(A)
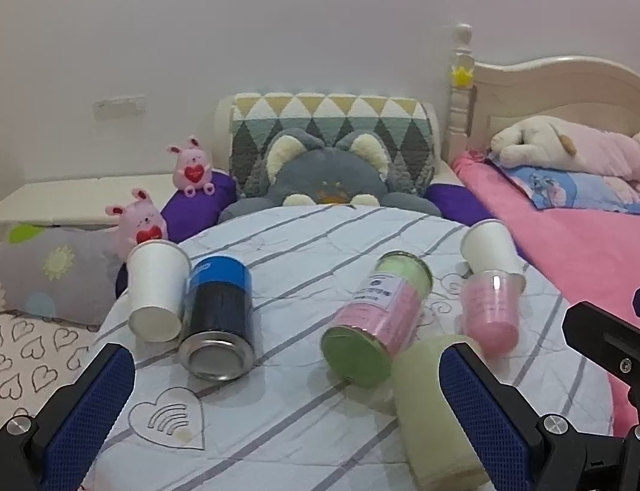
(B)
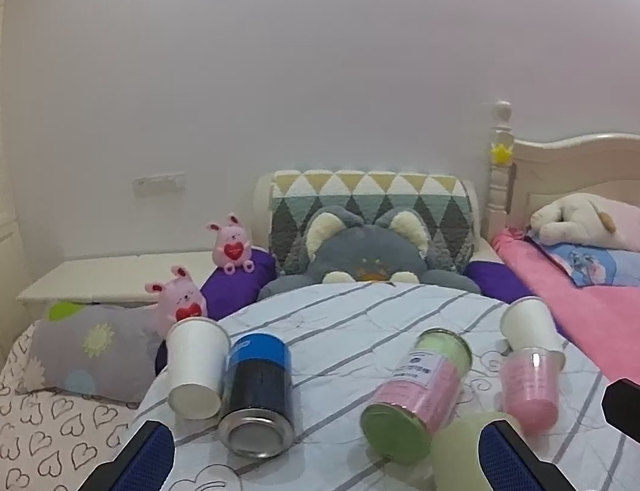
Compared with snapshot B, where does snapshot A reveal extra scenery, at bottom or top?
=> Bottom.
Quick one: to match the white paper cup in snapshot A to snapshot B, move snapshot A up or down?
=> Down.
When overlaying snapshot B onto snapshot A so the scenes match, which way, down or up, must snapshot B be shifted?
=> Up.
